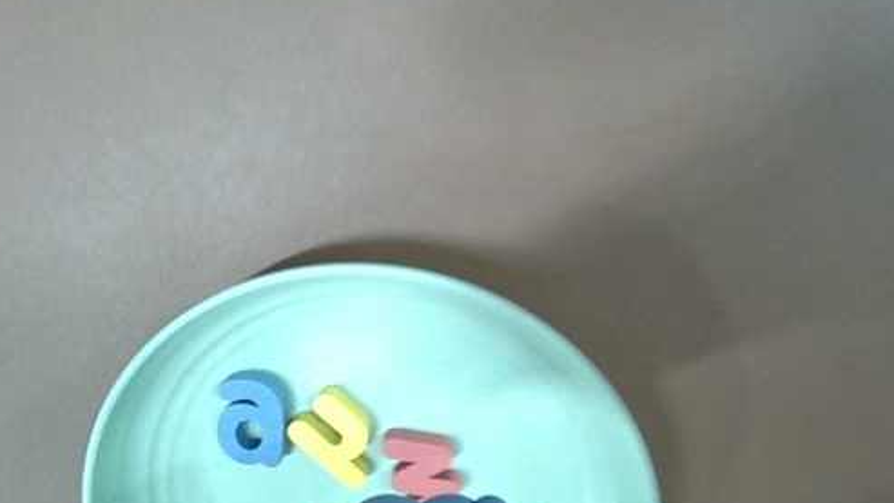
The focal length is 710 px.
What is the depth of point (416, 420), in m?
0.250
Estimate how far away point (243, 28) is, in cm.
21.8
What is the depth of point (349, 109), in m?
0.224
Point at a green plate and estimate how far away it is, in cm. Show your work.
Location: (430, 351)
Edge pixels: (89, 447), (642, 442)
Size in pixels = √((642 - 89)² + (447 - 442)²) = 553 px
True size ≈ 18.3 cm
Distance from the camera = focal length × true size / size in pixels = 710 × 18.3 / 553 = 23.5 cm
